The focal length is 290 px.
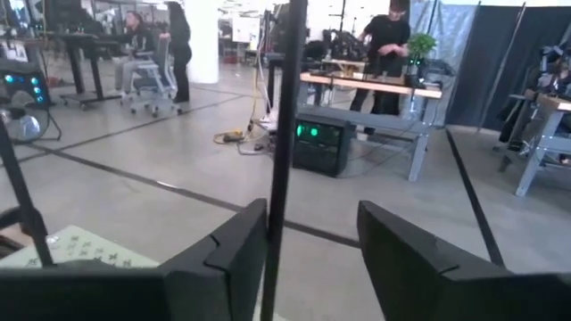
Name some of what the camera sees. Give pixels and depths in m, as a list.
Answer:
- black stem (278, 233): 0.099 m

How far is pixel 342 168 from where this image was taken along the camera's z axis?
97.87 inches

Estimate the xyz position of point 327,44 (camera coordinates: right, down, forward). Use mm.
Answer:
(422, -1169, 2877)

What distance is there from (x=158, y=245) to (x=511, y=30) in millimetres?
4286

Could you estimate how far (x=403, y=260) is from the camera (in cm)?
7.1

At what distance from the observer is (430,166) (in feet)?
9.227

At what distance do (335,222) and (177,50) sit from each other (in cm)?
334.2

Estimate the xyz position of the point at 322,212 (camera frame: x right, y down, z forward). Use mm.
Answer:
(249, 341, 1948)

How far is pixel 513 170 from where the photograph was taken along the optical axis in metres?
2.860

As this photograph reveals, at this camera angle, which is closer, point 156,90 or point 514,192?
point 514,192

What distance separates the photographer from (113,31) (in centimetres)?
389.4

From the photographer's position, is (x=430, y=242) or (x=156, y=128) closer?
(x=430, y=242)

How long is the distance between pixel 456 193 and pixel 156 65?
12.434ft

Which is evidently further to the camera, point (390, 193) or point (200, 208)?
point (390, 193)

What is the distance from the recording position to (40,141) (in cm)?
279.3

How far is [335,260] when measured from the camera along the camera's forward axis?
1.544 metres

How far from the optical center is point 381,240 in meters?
0.083

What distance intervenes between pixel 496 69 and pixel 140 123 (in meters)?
4.375
